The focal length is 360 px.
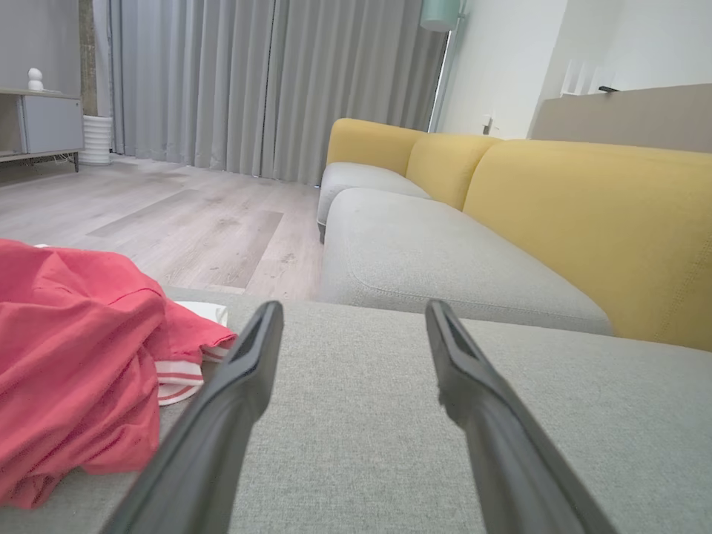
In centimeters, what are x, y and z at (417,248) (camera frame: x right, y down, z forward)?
(13.7, -4.2, 81.9)

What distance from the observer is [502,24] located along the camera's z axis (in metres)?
2.298

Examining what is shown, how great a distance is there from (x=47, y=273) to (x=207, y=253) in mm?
1370

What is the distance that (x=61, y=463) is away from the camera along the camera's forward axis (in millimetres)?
168

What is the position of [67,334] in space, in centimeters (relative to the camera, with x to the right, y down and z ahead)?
(-15.3, 3.6, 18.5)

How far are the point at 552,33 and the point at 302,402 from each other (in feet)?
7.046

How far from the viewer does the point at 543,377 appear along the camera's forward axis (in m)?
0.380

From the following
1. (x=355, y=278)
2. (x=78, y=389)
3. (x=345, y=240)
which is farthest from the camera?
(x=345, y=240)

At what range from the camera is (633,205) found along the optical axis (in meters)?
0.789

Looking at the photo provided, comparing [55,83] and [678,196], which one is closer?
[678,196]

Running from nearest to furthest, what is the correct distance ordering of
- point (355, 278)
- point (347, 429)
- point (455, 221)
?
1. point (347, 429)
2. point (355, 278)
3. point (455, 221)

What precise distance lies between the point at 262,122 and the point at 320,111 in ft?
1.830

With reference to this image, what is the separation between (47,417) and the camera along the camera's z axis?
166mm

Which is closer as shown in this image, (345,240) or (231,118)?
(345,240)

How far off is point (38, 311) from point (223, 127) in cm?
369.8

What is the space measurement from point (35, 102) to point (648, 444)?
287.8cm

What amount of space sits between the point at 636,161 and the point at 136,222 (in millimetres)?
1923

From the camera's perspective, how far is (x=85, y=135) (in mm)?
2649

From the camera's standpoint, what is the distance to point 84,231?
59.63 inches

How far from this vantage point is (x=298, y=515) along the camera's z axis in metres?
0.199

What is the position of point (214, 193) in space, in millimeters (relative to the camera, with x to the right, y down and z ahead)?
(-1002, -523, 2578)

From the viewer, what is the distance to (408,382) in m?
0.328

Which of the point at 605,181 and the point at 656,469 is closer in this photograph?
the point at 656,469
